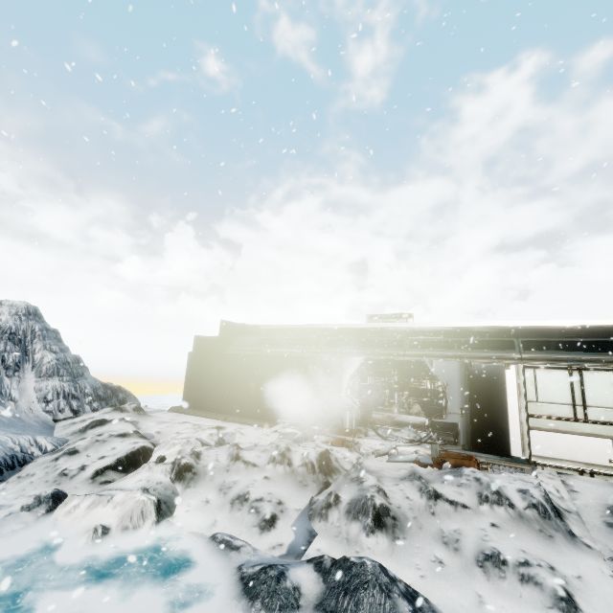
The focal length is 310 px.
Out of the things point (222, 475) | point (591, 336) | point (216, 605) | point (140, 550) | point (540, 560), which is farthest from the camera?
point (591, 336)

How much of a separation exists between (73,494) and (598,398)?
13307 millimetres

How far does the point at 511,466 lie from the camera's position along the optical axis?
8.40 meters

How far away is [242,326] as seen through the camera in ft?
61.1

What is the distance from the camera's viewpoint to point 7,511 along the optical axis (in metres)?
6.40

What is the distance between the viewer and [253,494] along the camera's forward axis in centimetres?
691

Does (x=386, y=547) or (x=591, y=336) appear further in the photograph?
(x=591, y=336)

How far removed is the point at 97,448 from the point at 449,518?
9384 mm

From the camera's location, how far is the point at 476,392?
32.3 ft

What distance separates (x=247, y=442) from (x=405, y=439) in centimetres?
544

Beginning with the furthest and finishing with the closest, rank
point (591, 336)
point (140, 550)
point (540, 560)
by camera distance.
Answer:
point (591, 336)
point (140, 550)
point (540, 560)

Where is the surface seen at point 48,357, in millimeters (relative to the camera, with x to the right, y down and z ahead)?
(-11343, 2252, 13469)

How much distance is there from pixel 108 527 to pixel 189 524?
4.93 feet

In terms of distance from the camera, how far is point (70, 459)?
8539mm

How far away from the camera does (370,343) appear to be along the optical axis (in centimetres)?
1720

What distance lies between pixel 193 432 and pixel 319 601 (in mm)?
7588

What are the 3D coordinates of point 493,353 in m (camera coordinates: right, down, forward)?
(6.24, 1.58, 10.22)

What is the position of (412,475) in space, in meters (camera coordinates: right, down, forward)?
(2.44, 3.90, 7.07)

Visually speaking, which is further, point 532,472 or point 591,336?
point 591,336

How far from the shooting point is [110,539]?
5883mm

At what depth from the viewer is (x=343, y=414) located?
11695 mm

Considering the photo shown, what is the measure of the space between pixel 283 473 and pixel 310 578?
299 cm

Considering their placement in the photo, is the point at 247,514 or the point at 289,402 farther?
the point at 289,402
